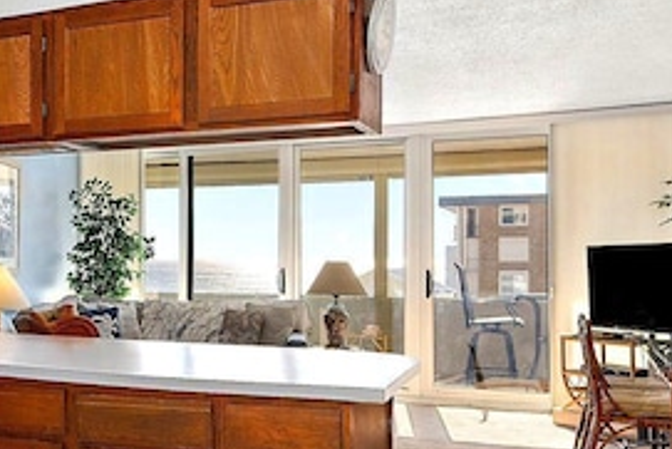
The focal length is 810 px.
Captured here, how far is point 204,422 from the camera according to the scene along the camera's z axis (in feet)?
7.43

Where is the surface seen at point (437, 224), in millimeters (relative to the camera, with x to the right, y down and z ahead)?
(815, 21, 7320)

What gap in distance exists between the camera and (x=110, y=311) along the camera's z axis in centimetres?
576

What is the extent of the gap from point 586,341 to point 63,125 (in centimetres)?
295

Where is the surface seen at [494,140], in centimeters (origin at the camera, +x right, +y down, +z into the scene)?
(126, -68, 734)

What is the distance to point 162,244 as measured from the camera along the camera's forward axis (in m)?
7.40

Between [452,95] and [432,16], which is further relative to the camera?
[452,95]

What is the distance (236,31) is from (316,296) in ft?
15.0

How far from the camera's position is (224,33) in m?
2.84

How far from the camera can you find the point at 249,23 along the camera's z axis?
9.29 feet

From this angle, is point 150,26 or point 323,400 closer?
point 323,400

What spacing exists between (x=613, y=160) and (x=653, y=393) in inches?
117

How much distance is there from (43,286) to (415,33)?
11.6 feet

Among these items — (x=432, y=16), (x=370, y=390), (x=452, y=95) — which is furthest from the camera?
(x=452, y=95)

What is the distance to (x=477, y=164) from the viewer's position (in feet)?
24.1

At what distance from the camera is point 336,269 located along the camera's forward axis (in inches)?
259

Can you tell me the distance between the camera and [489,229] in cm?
727

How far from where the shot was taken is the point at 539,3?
4603mm

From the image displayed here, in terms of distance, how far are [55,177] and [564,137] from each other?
13.7 feet

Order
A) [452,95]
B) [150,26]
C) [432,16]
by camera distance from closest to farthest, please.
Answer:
[150,26]
[432,16]
[452,95]

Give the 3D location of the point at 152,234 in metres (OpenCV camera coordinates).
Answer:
(-1.73, 0.09, 7.43)

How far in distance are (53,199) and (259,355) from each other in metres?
4.30

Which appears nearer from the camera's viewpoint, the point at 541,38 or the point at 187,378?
the point at 187,378
